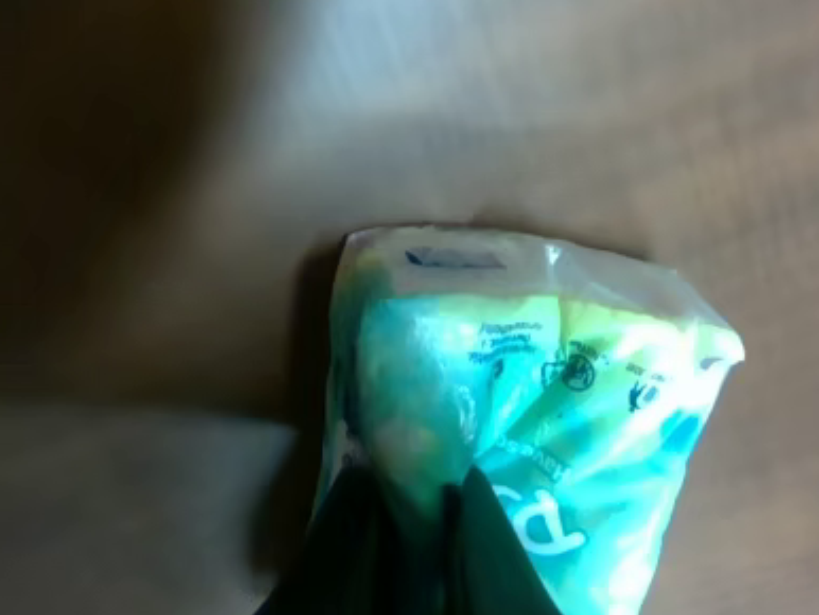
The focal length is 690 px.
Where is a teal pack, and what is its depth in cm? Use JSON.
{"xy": [535, 355], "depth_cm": 8.5}
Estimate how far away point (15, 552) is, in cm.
10.0
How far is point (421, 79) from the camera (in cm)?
8.8
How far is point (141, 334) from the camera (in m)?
0.09
